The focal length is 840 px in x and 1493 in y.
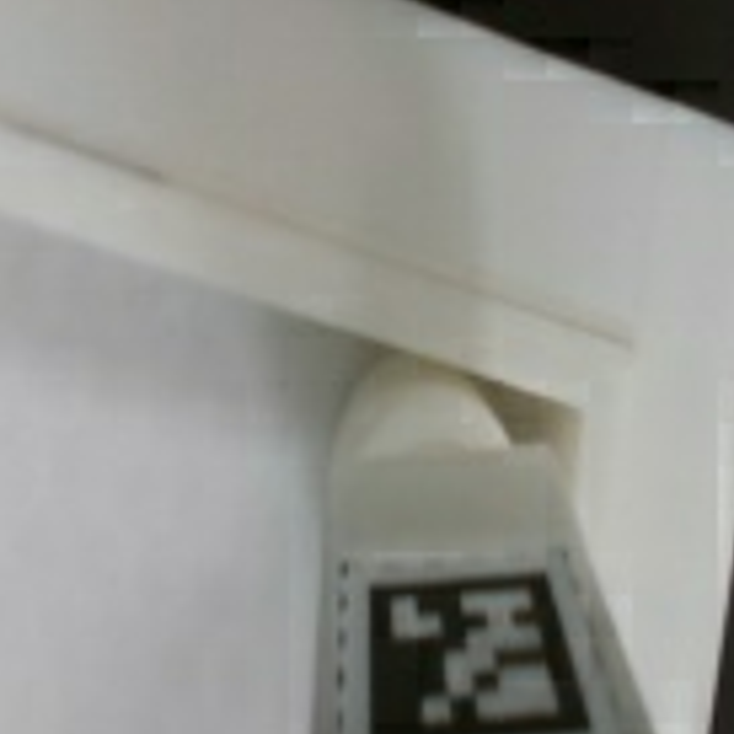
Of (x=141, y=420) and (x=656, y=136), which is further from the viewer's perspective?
(x=141, y=420)

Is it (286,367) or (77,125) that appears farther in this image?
(286,367)

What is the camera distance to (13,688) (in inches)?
5.95

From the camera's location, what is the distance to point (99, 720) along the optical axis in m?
0.152

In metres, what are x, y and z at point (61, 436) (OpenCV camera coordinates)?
(-0.052, 0.007, 0.148)

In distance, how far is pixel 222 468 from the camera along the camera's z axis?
149 millimetres

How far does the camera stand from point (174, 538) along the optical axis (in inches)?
5.91

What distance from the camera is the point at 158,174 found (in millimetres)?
119

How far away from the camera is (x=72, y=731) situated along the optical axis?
15.2 centimetres

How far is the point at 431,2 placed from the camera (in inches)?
5.82

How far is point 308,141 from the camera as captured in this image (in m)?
0.119

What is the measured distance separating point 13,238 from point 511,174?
8.2 centimetres

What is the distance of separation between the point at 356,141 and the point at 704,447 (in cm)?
5.9

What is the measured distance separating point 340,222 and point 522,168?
0.026 m

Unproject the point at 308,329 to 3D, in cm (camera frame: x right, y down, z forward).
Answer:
(-1.0, -0.4, 14.7)

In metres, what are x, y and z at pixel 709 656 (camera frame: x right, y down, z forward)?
(0.054, 0.026, 0.129)

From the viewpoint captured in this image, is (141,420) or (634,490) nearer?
(634,490)

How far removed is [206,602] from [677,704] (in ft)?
0.264

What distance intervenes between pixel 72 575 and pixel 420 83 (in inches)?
3.10

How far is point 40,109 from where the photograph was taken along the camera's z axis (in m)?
0.117
